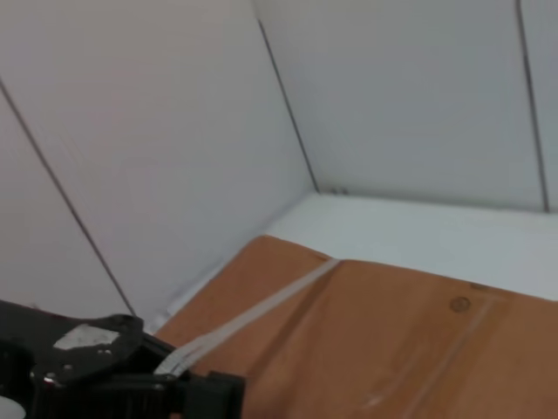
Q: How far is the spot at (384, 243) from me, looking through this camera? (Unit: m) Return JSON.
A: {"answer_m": 0.746}
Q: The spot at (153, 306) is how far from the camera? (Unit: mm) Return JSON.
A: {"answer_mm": 835}
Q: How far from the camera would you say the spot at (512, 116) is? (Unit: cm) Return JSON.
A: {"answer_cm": 65.0}
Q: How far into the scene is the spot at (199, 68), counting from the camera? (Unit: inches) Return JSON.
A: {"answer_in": 32.5}
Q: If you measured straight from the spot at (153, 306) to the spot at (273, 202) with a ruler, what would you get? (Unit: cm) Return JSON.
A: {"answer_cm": 27.7}
